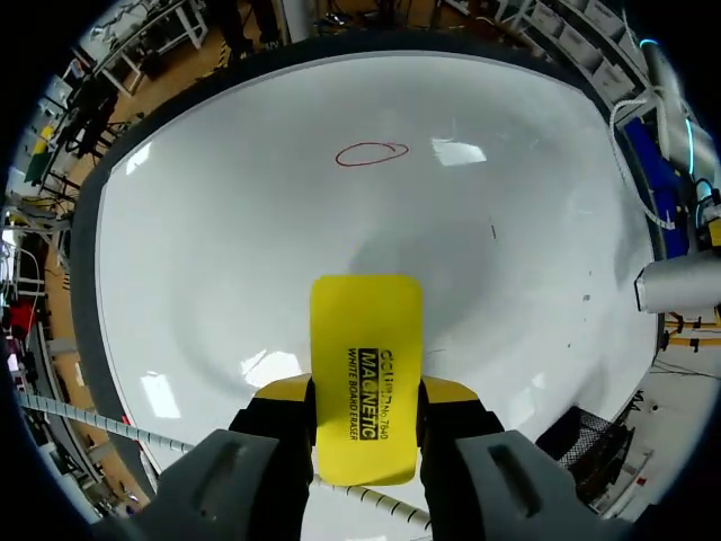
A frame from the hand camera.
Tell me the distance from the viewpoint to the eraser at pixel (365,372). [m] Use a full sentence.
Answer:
In camera coordinates, the eraser at pixel (365,372) has a depth of 0.099 m.
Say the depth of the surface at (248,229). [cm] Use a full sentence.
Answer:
Measured from the camera, the surface at (248,229) is 16.5 cm away.
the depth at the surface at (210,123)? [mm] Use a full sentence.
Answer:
From the viewpoint of this photo, the surface at (210,123) is 172 mm away.
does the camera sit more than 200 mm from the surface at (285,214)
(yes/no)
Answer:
No
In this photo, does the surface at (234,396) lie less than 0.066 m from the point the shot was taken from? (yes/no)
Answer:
No
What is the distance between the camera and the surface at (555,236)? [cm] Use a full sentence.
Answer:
The estimated depth of the surface at (555,236) from the camera is 17.4 cm.
